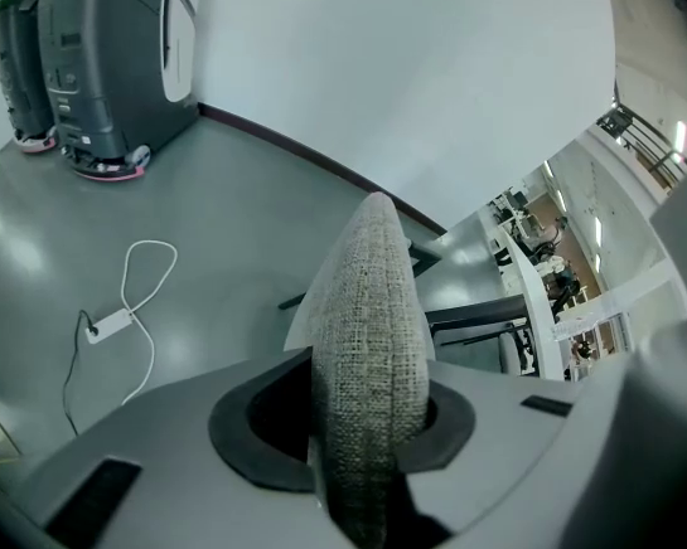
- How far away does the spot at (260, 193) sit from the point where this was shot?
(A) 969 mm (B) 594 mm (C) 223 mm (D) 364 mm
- (A) 969 mm
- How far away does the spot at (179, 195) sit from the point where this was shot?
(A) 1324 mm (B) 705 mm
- (B) 705 mm
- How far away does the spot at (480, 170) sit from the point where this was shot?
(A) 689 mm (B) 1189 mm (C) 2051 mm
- (B) 1189 mm
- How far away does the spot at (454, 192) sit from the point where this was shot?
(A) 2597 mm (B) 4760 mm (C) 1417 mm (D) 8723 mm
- (C) 1417 mm
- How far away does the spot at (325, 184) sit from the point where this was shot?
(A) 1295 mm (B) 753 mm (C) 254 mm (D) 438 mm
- (A) 1295 mm
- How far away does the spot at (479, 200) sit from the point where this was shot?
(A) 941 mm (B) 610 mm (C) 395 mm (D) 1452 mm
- (D) 1452 mm
